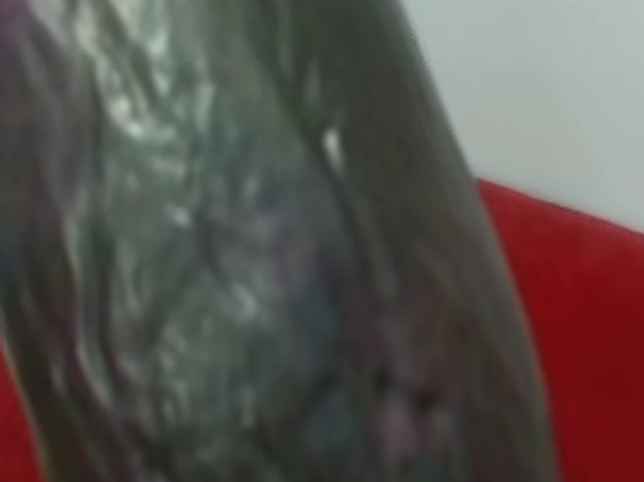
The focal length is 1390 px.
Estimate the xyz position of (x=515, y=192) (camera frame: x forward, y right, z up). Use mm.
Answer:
(664, 92, 24)

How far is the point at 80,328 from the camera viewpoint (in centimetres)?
9.6

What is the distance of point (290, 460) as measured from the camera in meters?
0.095

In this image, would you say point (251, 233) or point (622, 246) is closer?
point (251, 233)

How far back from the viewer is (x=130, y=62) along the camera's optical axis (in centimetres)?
9.2

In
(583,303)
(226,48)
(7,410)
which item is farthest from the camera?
(7,410)

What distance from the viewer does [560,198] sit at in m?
0.648

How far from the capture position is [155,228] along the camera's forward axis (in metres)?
0.093

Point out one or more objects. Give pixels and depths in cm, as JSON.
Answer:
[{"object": "eggplant toy", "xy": [226, 339], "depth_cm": 9.4}]

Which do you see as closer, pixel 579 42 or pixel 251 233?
pixel 251 233

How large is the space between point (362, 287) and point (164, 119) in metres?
0.017

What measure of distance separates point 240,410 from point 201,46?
0.079ft

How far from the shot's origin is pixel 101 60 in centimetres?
9.2

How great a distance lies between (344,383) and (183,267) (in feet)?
0.044

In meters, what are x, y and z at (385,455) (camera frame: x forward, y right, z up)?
(0.095, 0.004, -0.015)

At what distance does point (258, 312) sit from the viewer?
9.3cm

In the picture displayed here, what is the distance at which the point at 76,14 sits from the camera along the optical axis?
0.092 meters
